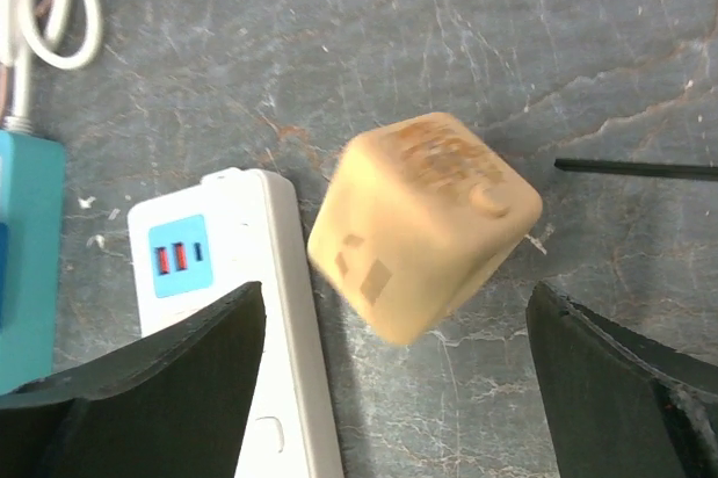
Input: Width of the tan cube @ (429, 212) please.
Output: 6.1 centimeters
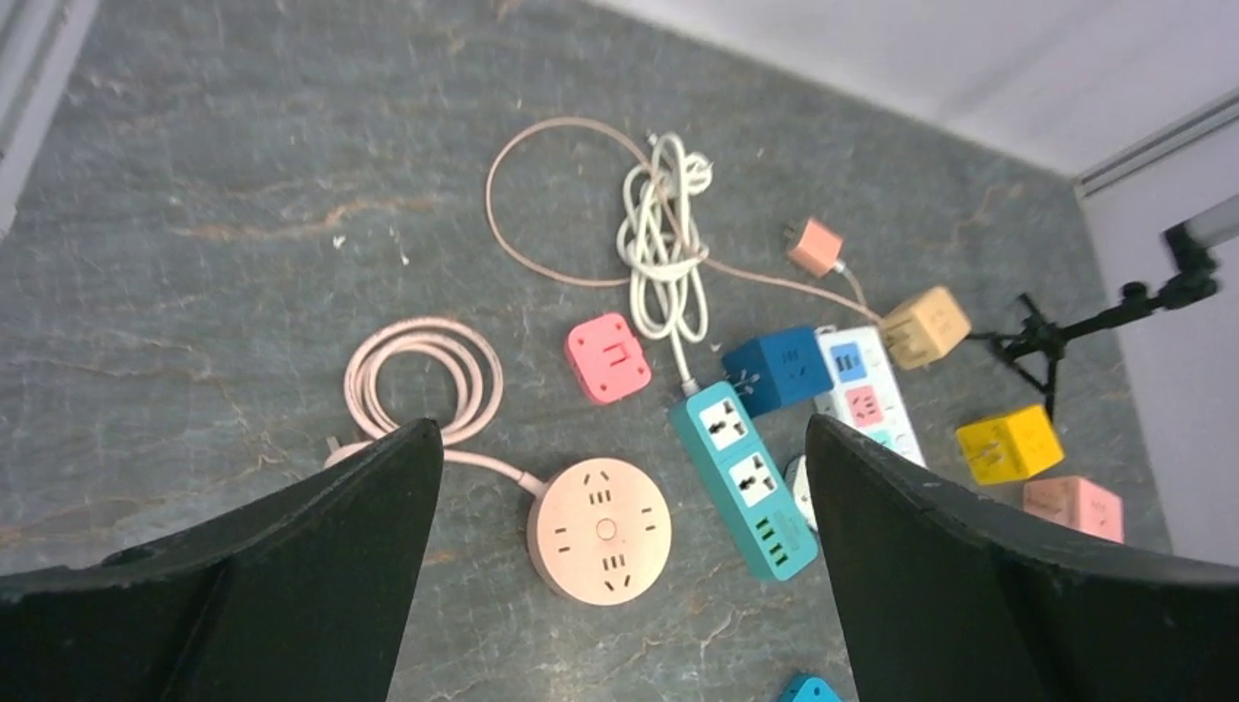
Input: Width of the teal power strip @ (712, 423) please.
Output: 5.6 centimeters
